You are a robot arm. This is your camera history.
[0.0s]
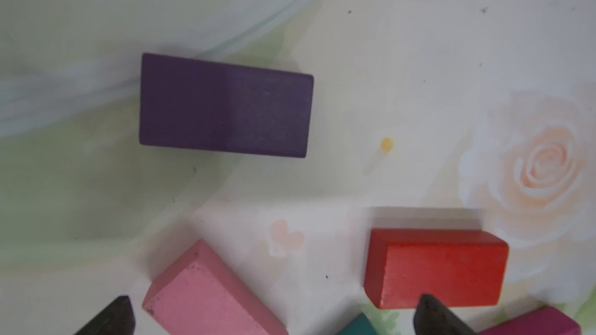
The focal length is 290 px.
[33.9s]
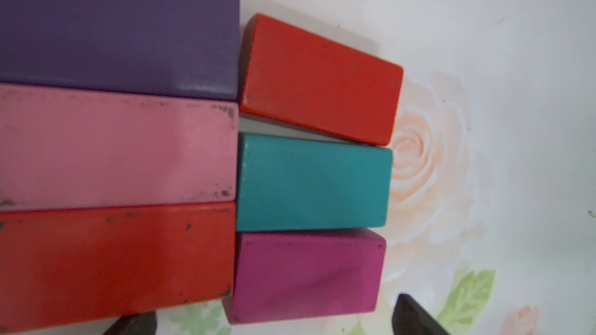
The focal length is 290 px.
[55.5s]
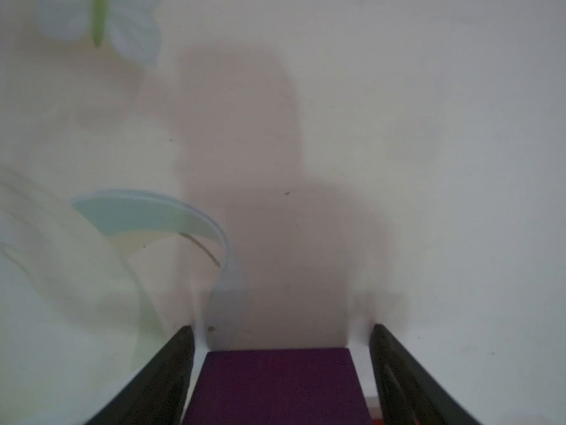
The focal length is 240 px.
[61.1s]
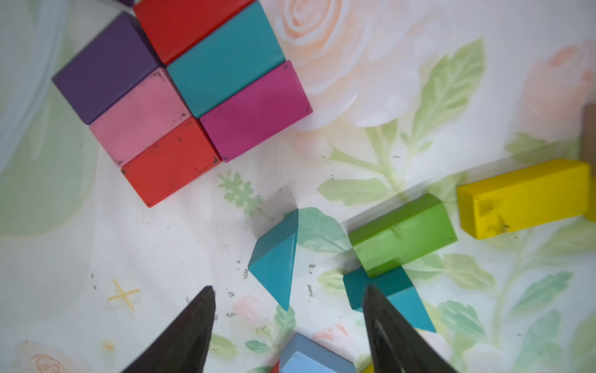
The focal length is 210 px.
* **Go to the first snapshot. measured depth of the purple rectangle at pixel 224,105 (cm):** 10.3
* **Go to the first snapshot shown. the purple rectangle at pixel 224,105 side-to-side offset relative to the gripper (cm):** left 1.9
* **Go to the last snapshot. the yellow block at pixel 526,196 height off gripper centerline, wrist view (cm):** up 2.6
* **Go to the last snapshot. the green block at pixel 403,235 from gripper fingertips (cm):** 8.3
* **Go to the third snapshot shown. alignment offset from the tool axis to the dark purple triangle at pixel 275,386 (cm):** left 0.3; down 0.2
